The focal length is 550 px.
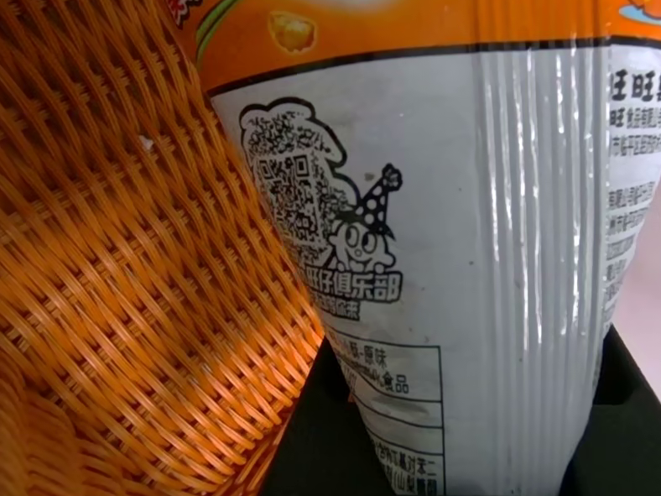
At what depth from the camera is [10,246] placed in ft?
0.528

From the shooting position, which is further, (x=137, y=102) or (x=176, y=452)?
(x=176, y=452)

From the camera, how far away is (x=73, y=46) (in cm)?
16.3

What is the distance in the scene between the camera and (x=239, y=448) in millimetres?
227

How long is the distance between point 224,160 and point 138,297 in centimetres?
5.5

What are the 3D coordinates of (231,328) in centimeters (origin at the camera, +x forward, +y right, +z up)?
(21.6, -3.7, -3.1)

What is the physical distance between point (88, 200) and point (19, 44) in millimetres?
44

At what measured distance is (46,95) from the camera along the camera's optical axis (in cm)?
16.0

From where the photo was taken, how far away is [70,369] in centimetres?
17.7

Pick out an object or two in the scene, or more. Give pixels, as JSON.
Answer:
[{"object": "orange-and-silver foil snack bag", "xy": [454, 203]}]

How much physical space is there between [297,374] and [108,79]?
136 millimetres

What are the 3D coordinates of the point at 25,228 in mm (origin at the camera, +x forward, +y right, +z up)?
(163, -83, 5)

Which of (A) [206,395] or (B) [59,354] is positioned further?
(A) [206,395]

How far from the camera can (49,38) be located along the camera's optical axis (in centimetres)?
15.9

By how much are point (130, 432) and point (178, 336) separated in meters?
0.035

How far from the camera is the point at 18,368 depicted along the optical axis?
163 millimetres

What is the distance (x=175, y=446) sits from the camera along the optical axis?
0.207m

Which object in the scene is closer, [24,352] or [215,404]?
[24,352]
